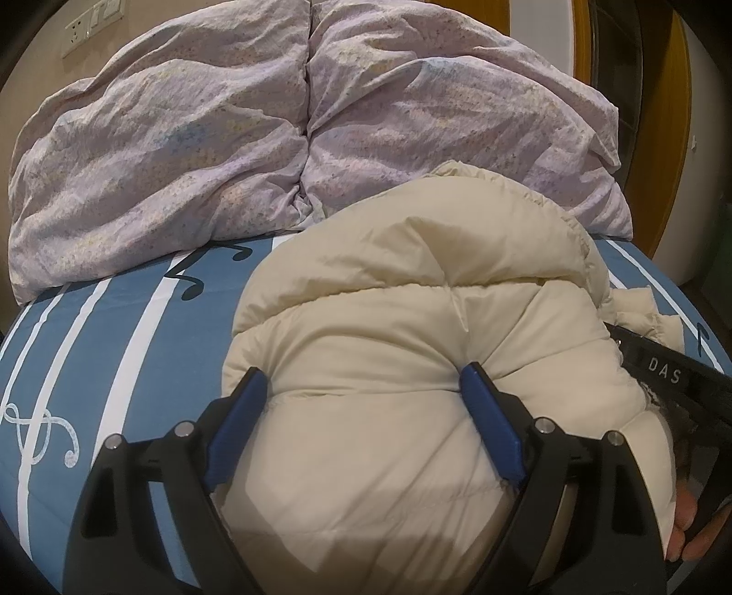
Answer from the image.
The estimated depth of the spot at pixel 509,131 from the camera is 10in.
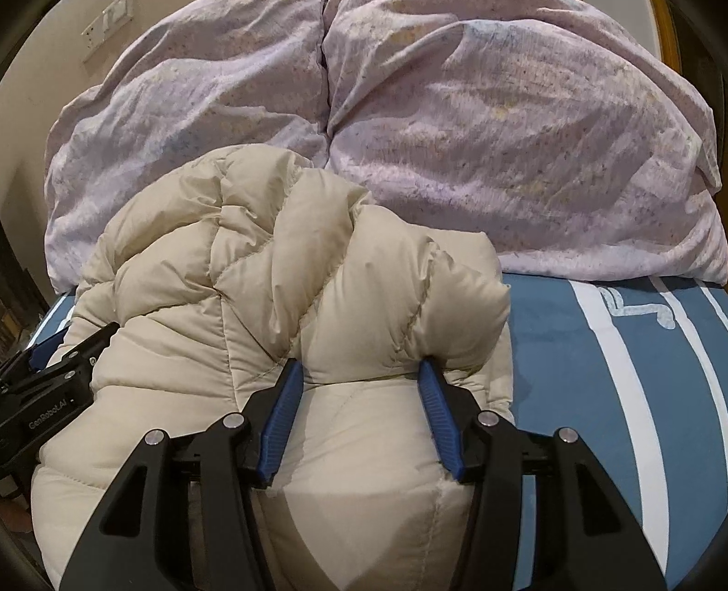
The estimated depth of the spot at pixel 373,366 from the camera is 4in.
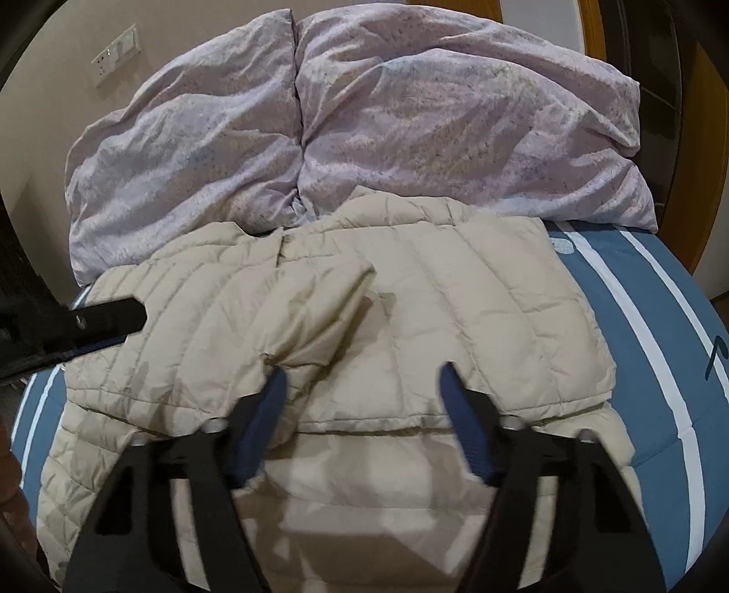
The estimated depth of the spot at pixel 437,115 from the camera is 10in.
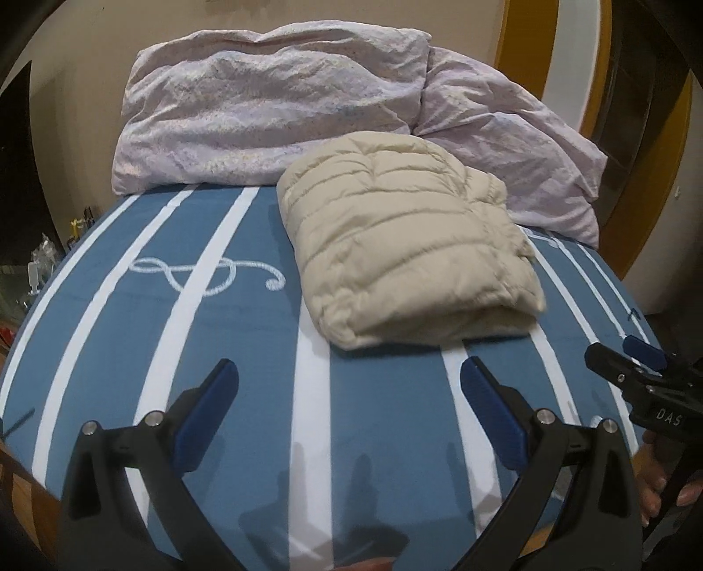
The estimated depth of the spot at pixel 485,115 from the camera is 15in.
